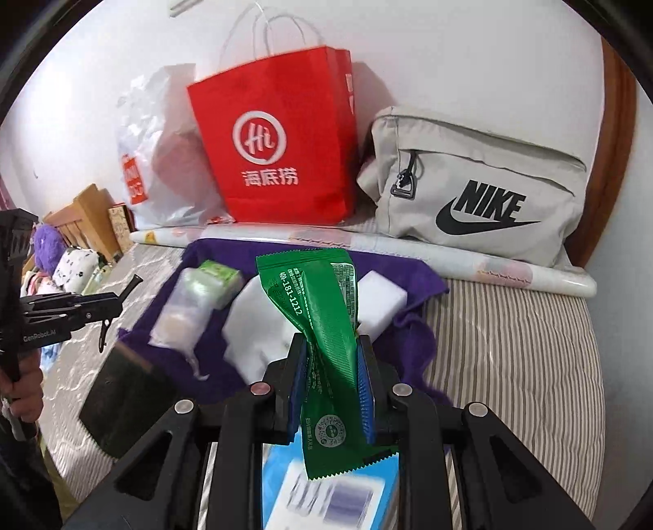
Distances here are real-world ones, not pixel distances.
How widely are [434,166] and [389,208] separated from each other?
0.271 feet

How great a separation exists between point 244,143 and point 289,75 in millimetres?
124

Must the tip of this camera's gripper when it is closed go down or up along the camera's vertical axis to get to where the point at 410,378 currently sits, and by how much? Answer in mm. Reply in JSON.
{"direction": "down", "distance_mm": 45}

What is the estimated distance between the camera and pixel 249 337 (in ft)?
0.690

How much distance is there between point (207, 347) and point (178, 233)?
245 millimetres

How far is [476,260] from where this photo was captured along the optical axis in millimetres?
272

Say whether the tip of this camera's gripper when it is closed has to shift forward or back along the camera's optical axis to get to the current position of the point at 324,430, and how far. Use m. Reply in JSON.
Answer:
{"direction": "back", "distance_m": 0.038}

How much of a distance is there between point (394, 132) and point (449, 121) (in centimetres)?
7.3

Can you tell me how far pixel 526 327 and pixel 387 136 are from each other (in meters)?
0.301

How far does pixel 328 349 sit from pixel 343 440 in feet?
0.137

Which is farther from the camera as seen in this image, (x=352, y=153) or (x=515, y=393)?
(x=352, y=153)

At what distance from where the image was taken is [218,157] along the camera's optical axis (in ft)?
1.134

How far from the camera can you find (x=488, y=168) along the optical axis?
239 millimetres

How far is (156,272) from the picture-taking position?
1.239ft

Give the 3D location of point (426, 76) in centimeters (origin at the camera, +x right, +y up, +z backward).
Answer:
(14.7, 31.1, -27.5)

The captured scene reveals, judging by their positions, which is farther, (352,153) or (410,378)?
(352,153)

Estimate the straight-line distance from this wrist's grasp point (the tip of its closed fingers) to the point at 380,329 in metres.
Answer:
0.110

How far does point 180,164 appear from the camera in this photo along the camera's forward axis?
34.8 cm

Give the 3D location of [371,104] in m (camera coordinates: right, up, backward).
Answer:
(0.065, 0.281, -0.335)

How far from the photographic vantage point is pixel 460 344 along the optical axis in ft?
0.787

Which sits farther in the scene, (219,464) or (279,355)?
(279,355)

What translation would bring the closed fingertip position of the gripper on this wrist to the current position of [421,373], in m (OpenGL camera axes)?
(0.070, -0.040, -0.052)

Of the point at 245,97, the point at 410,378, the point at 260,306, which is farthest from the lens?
the point at 245,97

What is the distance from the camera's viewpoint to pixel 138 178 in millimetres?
328

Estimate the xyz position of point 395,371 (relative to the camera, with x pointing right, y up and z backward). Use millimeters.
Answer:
(24, -35, -88)

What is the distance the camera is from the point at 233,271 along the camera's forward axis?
307 mm

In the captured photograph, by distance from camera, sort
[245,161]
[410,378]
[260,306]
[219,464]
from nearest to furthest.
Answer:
[219,464], [410,378], [260,306], [245,161]
